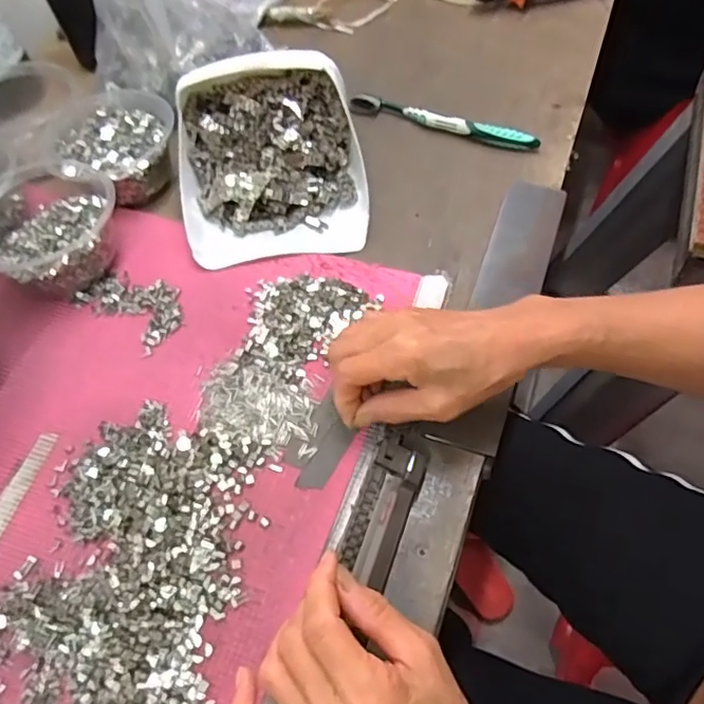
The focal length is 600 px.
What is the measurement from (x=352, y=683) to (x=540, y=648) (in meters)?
0.805

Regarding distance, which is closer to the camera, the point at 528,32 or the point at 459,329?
the point at 459,329

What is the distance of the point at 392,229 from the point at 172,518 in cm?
29.1

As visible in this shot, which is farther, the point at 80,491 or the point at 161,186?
the point at 161,186

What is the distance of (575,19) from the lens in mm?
639

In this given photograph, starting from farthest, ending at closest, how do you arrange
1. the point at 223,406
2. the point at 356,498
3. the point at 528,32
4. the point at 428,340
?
the point at 528,32
the point at 223,406
the point at 356,498
the point at 428,340

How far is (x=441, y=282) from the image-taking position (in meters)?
0.464

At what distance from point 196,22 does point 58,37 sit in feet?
0.625

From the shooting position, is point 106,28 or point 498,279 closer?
point 498,279

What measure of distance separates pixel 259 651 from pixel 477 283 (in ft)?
0.984

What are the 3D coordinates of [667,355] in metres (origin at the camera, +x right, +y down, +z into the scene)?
(0.189, 0.002, 0.359)

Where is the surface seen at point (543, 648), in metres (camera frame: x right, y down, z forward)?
(0.304, 0.469, 0.951)

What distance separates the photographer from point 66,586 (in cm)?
37.4

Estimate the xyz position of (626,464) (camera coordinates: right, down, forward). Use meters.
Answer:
(0.244, 0.100, 0.533)

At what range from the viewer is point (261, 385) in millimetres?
432

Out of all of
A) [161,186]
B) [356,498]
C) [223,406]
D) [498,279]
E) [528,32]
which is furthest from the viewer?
[528,32]

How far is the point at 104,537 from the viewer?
388 millimetres

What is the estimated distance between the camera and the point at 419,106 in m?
0.578

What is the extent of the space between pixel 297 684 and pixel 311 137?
41.8cm

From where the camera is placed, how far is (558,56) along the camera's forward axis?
23.88 inches

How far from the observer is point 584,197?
1.346 metres

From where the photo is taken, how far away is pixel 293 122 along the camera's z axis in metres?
0.517

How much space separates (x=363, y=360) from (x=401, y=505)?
0.098m
